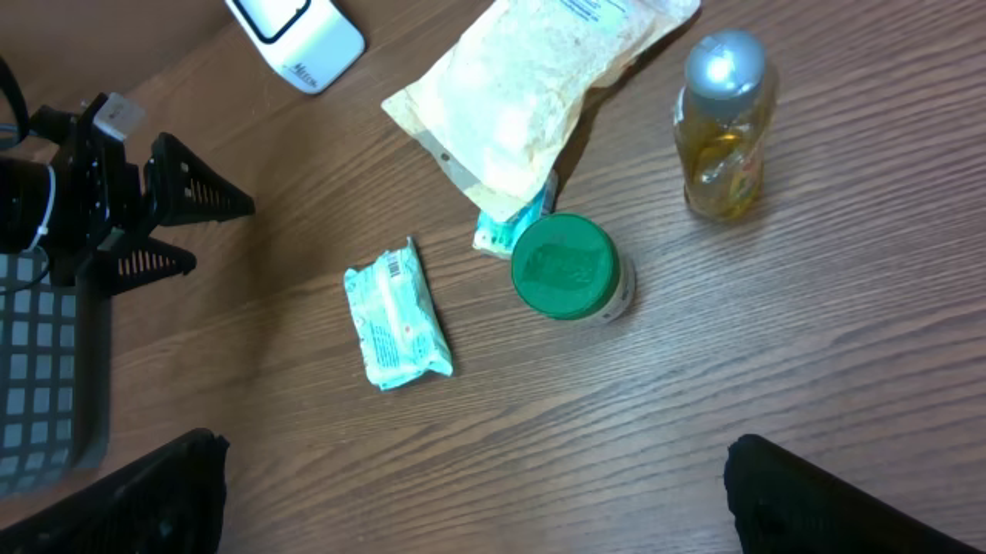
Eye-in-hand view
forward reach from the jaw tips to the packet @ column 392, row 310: 12.0 inches
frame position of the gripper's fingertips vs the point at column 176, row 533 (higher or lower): higher
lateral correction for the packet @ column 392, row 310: left
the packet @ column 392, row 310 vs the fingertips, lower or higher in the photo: higher
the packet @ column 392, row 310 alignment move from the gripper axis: 3.3 inches to the left and 5.2 inches down
